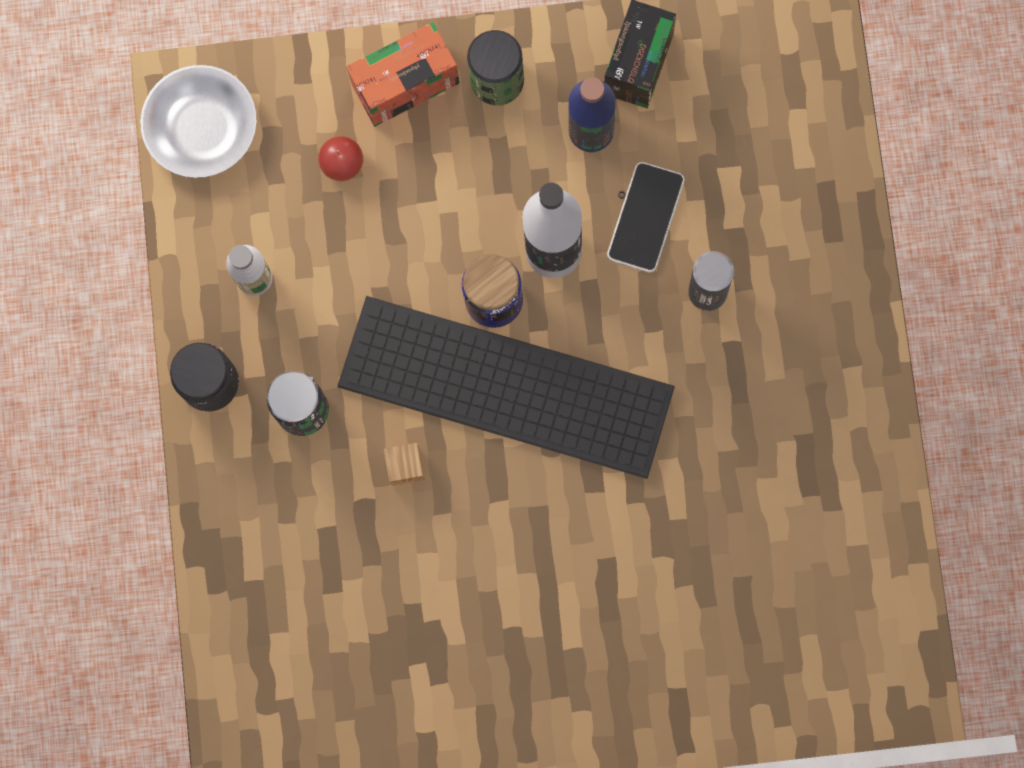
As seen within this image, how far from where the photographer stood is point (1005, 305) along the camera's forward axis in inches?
146.51

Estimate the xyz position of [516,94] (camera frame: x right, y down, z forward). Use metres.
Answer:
(0.006, -0.396, 3.119)

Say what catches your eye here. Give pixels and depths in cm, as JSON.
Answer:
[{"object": "jar", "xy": [204, 376], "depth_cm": 298.4}, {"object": "bowl", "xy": [198, 121], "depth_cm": 314.0}]

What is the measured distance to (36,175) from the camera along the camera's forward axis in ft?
12.49

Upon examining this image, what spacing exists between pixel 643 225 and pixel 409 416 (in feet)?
1.34

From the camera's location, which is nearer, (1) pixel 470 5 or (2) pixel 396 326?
(2) pixel 396 326

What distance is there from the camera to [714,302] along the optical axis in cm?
302.1

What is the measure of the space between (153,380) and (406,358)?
81.4cm

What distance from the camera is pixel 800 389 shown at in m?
3.06

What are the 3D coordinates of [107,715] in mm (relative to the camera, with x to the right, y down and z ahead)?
(-647, 530, 3647)

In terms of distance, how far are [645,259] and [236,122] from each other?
59.4cm

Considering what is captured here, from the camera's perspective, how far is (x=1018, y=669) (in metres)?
3.62

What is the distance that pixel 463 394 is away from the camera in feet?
10.01

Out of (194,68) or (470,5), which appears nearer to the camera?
(194,68)

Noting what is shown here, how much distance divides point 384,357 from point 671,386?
38.7cm

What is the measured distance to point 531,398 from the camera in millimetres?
3049

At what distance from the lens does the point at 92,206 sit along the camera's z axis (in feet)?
12.45
